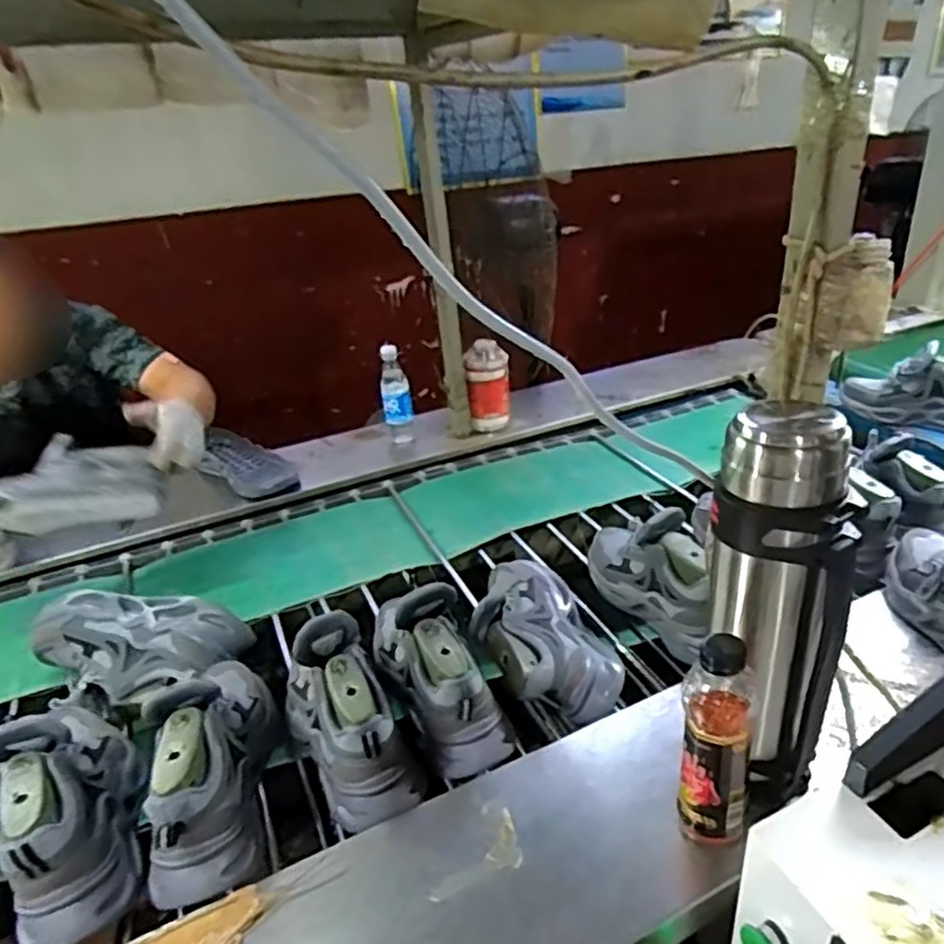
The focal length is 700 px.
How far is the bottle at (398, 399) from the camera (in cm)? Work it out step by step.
Edges: (389, 343), (402, 443)
Physical size ≈ 21.2 cm
Apparent size = √((402 − 389)² + (443 − 343)²) = 101 px
Depth = focal length × physical size / apparent size = 700 × 21.2 / 101 = 146.9 cm
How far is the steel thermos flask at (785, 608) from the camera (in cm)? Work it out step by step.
Edges: (782, 401), (782, 805)
Physical size ≈ 38.0 cm
Apparent size = 805 − 401 = 404 px
Depth = focal length × physical size / apparent size = 700 × 38.0 / 404 = 65.8 cm
